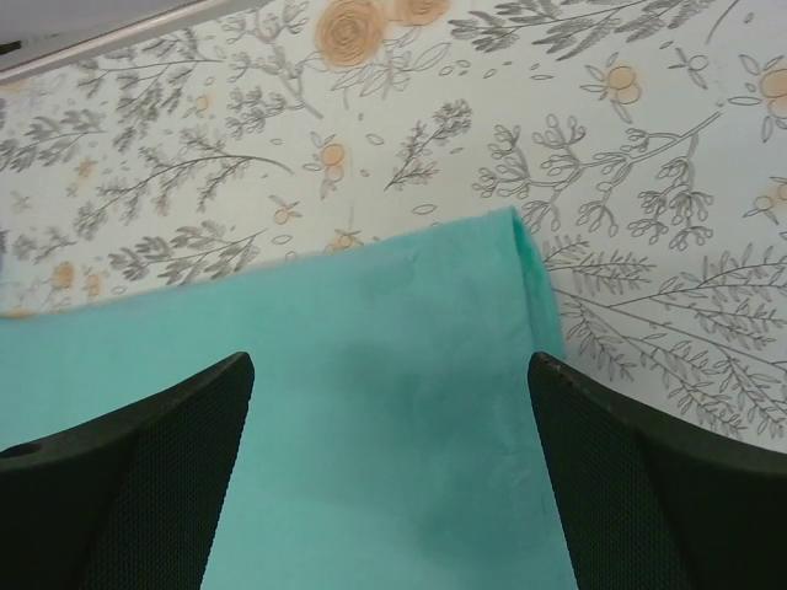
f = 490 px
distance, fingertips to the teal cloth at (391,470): 0.10 m
